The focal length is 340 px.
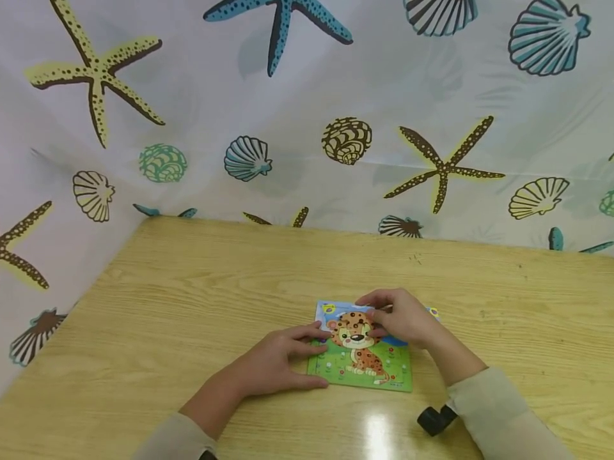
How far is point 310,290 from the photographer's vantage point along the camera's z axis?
0.598 metres

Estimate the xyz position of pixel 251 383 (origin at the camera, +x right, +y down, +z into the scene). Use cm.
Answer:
(-6.9, 21.3, 42.9)

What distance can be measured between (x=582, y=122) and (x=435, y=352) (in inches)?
17.36

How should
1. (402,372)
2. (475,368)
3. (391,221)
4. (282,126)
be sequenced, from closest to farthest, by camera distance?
(475,368) → (402,372) → (282,126) → (391,221)

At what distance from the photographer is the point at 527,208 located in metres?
0.619

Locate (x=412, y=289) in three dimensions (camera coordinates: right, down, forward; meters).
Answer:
(0.191, 0.119, 0.604)

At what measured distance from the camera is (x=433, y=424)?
0.391 meters

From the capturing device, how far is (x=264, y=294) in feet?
1.942

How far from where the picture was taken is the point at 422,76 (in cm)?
47.1

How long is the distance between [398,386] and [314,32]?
54.2 cm

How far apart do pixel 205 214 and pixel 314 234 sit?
0.780ft

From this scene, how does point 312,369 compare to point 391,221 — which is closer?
point 312,369

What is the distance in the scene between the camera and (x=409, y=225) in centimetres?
68.2

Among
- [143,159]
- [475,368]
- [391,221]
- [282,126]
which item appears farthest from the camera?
[391,221]

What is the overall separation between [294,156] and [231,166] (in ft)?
0.377

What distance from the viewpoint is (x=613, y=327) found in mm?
545

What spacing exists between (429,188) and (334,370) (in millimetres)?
378

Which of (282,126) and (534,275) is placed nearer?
(282,126)

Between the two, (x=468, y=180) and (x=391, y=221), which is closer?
(x=468, y=180)

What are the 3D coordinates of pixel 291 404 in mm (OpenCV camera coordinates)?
(-21, 258, 456)

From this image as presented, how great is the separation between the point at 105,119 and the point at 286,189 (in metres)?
0.313

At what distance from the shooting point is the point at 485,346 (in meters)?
0.526

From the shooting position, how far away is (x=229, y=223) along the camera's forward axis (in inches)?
29.16
